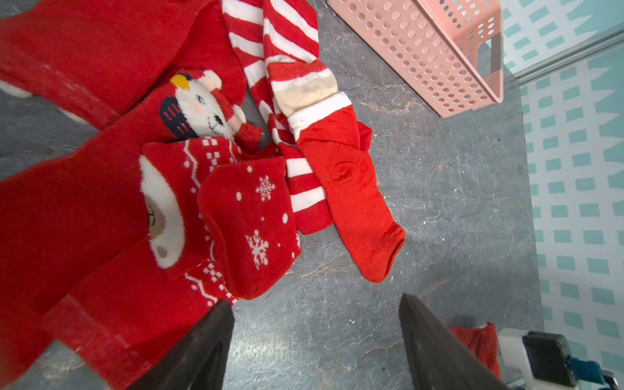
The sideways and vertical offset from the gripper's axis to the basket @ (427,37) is 14.1 cm to the right and 12.4 cm up.
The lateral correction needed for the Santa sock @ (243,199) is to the left.
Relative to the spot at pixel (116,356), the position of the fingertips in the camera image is higher.
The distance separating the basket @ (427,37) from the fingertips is 32.1 cm.
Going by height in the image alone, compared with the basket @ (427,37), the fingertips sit lower.
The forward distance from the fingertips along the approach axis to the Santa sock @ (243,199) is 6.3 cm.
